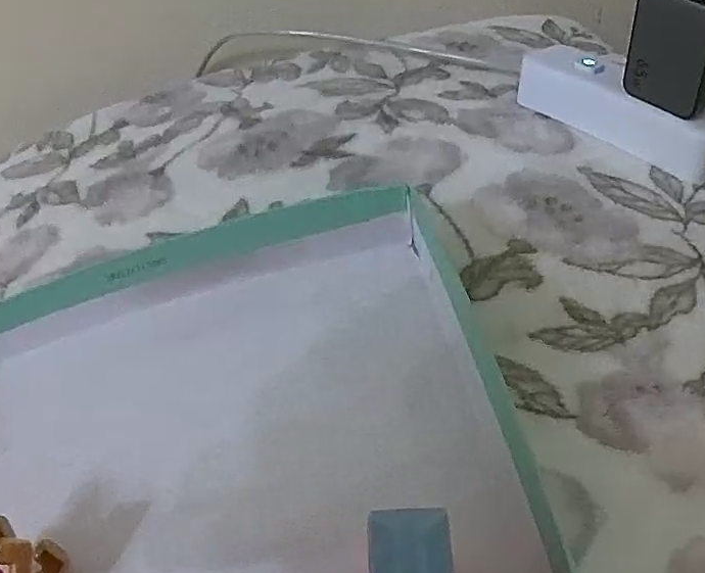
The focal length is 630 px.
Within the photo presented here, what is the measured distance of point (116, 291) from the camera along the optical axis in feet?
0.840

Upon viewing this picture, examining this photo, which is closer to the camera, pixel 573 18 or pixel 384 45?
pixel 384 45

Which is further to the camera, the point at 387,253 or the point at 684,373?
the point at 387,253

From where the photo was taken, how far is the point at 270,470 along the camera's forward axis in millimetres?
198

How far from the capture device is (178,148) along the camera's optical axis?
365 mm

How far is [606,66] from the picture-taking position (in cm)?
33.2

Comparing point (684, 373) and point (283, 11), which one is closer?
point (684, 373)

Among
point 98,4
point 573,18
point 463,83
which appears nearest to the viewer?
point 463,83

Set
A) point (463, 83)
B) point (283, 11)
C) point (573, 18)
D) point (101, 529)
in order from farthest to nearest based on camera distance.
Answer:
point (573, 18), point (283, 11), point (463, 83), point (101, 529)

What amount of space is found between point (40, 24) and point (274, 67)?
7.20 inches

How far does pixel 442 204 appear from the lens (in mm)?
291

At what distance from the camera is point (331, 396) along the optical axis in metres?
0.216

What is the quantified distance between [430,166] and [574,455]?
172 mm

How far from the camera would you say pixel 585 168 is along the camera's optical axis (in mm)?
305

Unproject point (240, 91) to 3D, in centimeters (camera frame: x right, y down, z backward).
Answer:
(-7.4, -13.5, -40.7)

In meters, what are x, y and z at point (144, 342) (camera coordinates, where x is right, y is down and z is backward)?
(-0.085, 0.019, -0.249)

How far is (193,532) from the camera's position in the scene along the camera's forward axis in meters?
0.185

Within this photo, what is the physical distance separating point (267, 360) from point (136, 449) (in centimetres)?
5.8

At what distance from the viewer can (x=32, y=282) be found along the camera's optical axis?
11.75 inches

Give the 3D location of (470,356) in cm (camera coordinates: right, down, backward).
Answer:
(4.1, 2.4, -21.5)

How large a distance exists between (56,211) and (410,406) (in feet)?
0.827

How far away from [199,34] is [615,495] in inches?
16.82

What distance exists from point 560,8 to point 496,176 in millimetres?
286
